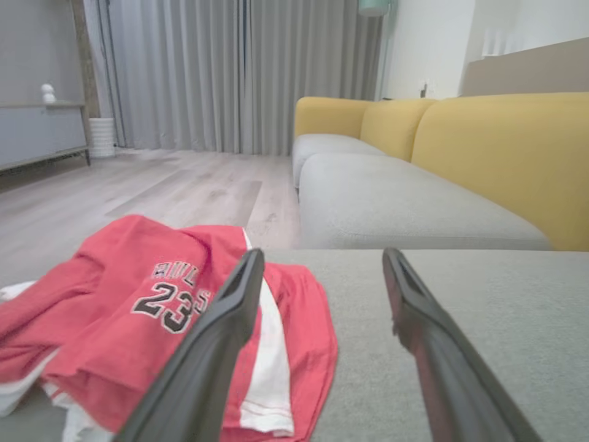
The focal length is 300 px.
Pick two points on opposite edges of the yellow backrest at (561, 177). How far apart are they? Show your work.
Actual size ≈ 39.8 cm
Endpoints: (553, 244), (573, 93)
Size in the image = √((573 − 553)² + (244 − 93)²) = 152 px
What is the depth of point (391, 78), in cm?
289.6
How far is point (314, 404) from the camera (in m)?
0.202
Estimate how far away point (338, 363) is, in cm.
23.8
